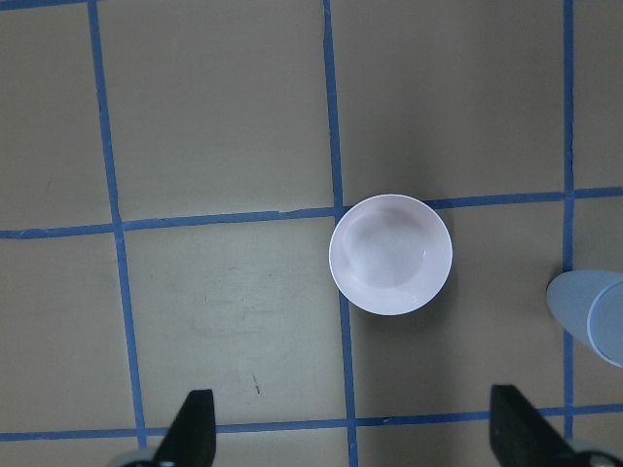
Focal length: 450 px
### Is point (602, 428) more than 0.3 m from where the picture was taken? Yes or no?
yes

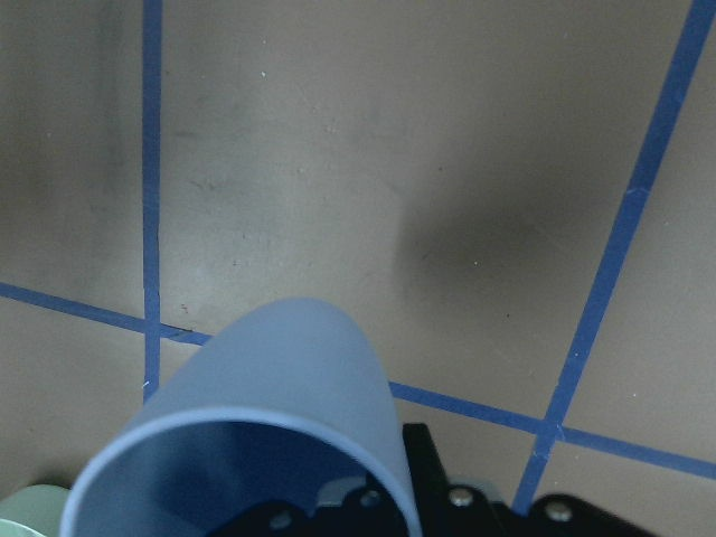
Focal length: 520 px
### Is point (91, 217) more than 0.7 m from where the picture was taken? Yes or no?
no

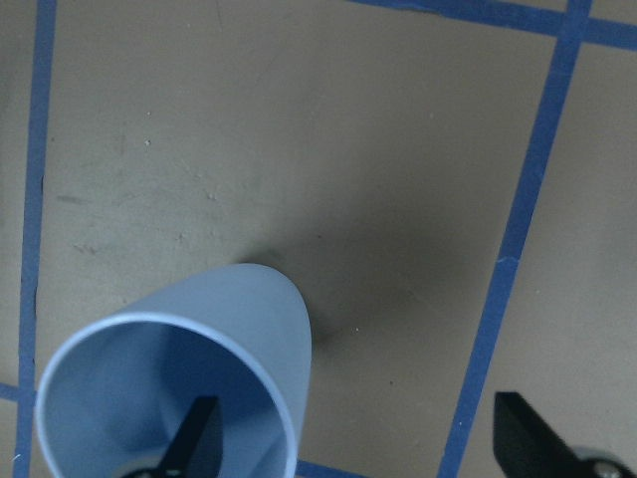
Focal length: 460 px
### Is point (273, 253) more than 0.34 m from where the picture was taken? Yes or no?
no

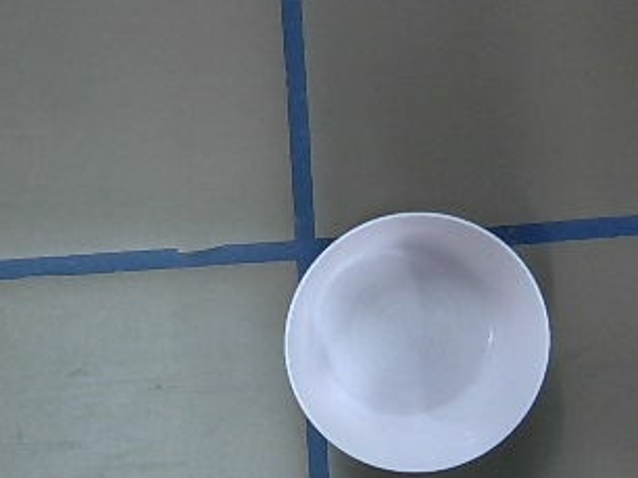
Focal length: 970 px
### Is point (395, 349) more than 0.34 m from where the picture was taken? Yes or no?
yes

